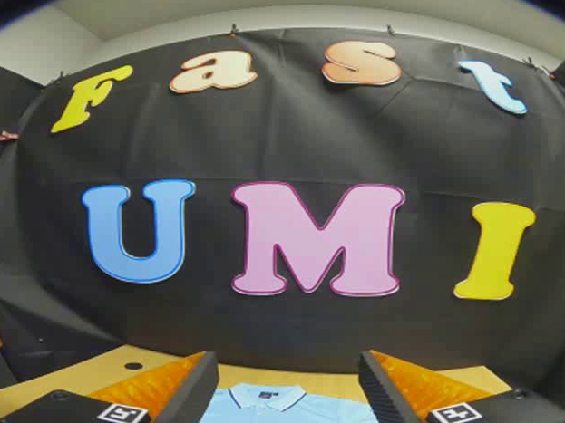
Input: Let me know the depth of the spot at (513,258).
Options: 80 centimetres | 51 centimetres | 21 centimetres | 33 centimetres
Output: 51 centimetres
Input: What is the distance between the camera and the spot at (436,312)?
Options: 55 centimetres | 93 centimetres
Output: 55 centimetres
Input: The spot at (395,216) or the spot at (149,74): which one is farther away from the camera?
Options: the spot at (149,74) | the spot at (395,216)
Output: the spot at (149,74)
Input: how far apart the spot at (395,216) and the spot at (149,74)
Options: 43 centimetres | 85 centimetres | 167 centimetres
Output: 85 centimetres
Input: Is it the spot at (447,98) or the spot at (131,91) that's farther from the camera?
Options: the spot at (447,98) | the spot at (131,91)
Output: the spot at (131,91)
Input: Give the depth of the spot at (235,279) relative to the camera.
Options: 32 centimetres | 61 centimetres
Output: 61 centimetres
